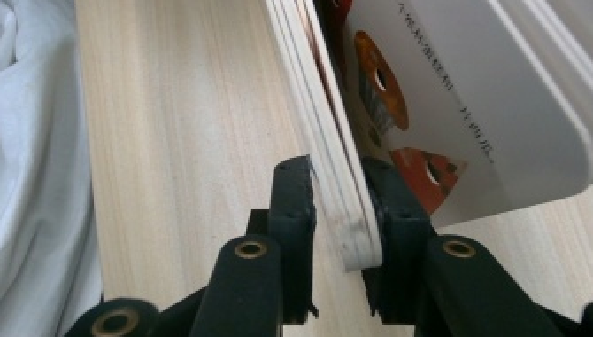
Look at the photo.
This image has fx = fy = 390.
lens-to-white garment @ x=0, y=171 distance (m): 0.21
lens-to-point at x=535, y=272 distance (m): 0.17
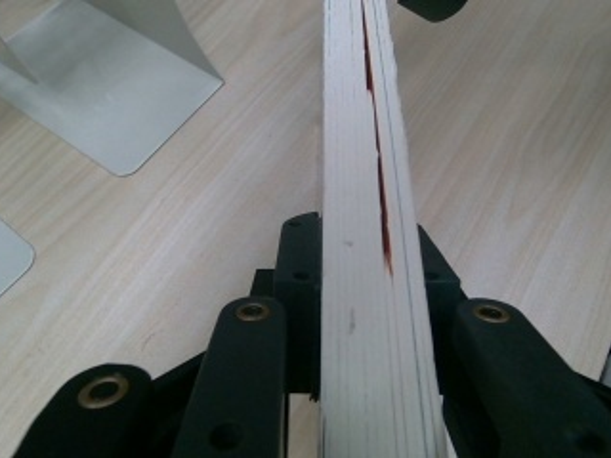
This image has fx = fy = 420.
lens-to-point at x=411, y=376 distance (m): 0.07
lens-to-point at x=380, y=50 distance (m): 0.12
